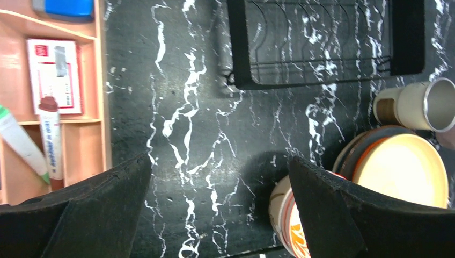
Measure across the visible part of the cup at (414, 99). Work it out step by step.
True span: about 6.8 cm
Edge pixels: (414, 83), (414, 128)
Span in pixels = 128 - 83 = 45 px
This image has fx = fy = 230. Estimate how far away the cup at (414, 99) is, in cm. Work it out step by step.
Distance from the camera = focal length * true span / span in pixels = 230 * 6.8 / 45 = 34.8 cm
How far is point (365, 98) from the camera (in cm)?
39.2
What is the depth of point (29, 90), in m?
0.21
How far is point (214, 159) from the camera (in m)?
0.31
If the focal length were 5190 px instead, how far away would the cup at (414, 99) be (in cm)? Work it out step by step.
Distance from the camera = focal length * true span / span in pixels = 5190 * 6.8 / 45 = 784.3 cm
